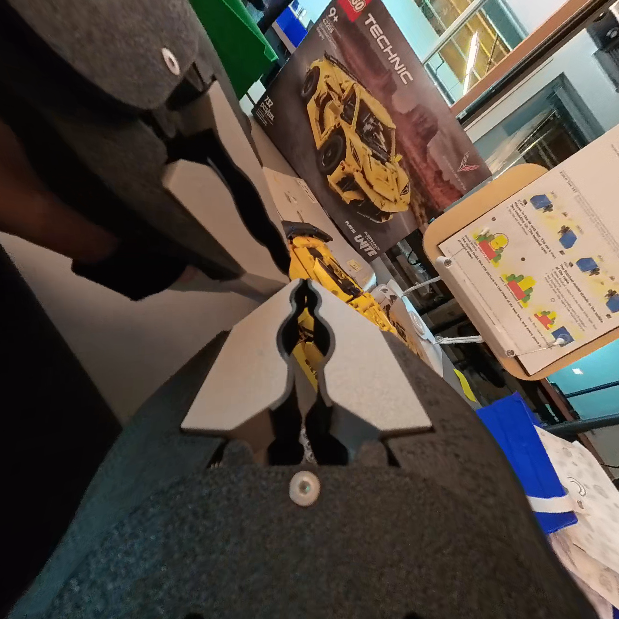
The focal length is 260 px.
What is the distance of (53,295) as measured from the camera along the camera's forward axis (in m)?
0.135

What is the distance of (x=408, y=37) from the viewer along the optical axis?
3091 millimetres

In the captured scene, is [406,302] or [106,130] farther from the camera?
[406,302]

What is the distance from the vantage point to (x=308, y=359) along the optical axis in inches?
9.35

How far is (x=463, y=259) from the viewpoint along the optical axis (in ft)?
1.527

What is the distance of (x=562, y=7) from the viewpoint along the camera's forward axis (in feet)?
5.542

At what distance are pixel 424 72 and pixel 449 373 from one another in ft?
1.934

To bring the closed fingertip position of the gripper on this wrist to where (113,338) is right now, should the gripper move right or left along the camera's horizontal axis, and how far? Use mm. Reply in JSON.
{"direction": "left", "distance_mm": 109}

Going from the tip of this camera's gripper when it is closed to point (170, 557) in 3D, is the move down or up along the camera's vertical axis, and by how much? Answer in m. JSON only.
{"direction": "down", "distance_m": 0.055}

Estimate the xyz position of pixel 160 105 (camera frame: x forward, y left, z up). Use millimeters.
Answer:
(74, 42, 58)

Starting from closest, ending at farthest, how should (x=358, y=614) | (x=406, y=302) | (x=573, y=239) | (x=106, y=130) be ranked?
(x=358, y=614)
(x=106, y=130)
(x=573, y=239)
(x=406, y=302)

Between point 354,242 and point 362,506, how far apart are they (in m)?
0.543

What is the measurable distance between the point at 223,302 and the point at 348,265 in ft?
0.892

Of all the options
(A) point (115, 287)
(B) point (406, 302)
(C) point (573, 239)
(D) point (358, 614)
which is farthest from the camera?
(B) point (406, 302)

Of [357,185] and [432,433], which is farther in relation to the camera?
[357,185]

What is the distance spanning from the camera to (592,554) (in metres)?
0.342

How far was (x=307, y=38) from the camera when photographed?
43.9cm

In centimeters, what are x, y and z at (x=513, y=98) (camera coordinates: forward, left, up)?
(284.2, -222.8, 231.3)

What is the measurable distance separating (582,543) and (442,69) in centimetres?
474.1

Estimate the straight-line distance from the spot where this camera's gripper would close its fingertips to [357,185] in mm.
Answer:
432

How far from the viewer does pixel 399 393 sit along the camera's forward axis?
72 mm

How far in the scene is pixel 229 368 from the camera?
8.1cm

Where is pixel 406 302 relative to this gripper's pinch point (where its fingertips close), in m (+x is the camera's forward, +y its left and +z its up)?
(0.492, -0.241, 0.001)

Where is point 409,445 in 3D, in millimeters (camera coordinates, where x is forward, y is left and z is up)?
(60, -23, -32)

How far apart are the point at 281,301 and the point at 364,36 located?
0.543 meters

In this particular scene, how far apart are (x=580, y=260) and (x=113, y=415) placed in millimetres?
654

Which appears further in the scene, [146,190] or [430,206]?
[430,206]
